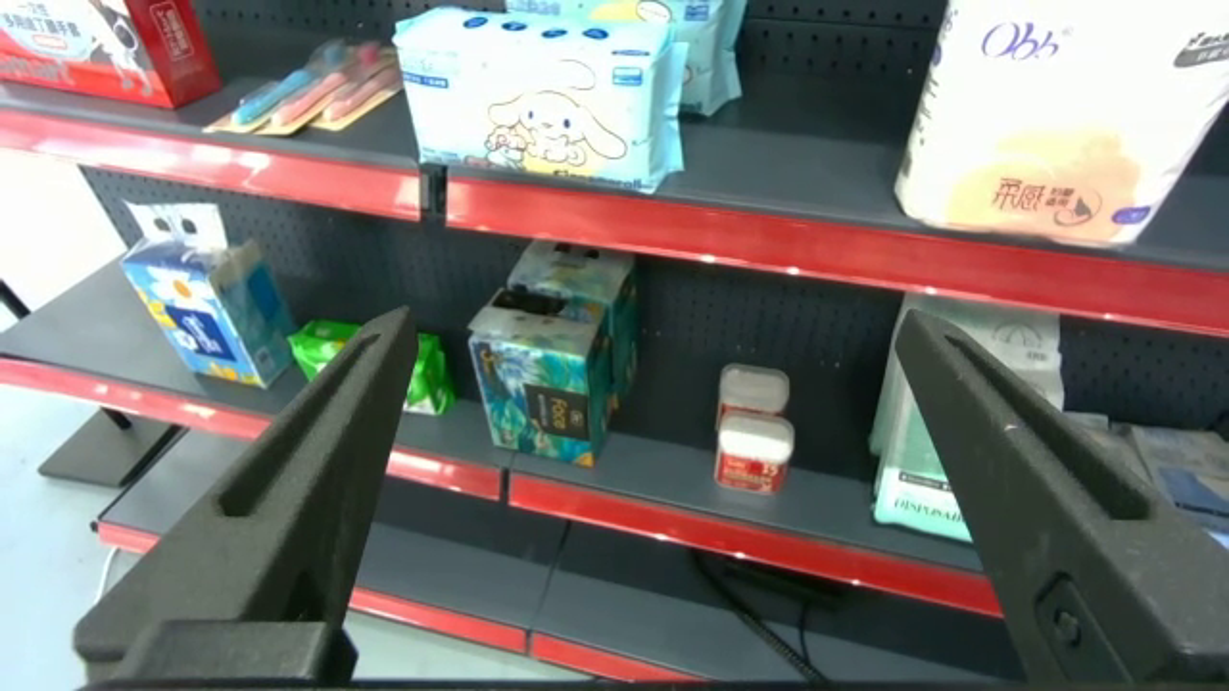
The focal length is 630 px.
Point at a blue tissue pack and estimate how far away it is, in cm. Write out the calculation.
Pixel: (542, 93)
Opposite edges: (401, 80), (674, 110)
Size in the image = √((674 − 401)² + (110 − 80)²) = 275 px
Real size ≈ 20.5 cm
Distance = focal length × real size ÷ size in the image = 630 × 20.5 ÷ 275 = 47.0 cm
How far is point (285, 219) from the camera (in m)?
0.938
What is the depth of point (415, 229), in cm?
88.8
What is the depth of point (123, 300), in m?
0.978
